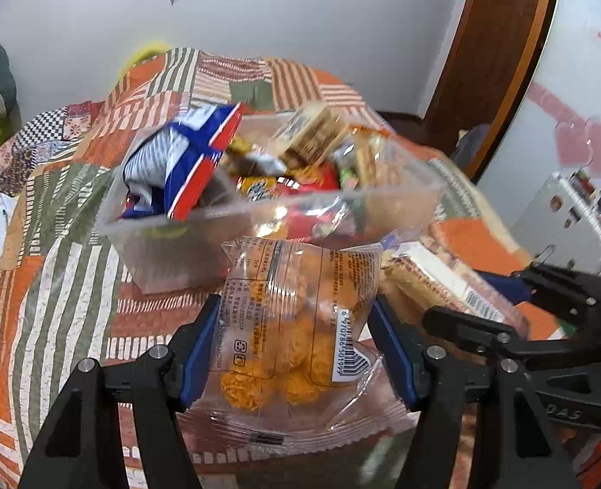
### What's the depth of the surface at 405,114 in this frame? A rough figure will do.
202 cm

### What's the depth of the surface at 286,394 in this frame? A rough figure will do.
8 cm

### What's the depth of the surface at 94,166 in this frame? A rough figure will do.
23 cm

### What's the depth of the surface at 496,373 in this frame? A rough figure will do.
6 cm

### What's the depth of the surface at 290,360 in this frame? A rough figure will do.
8 cm

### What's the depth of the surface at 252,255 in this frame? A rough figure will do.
10 cm

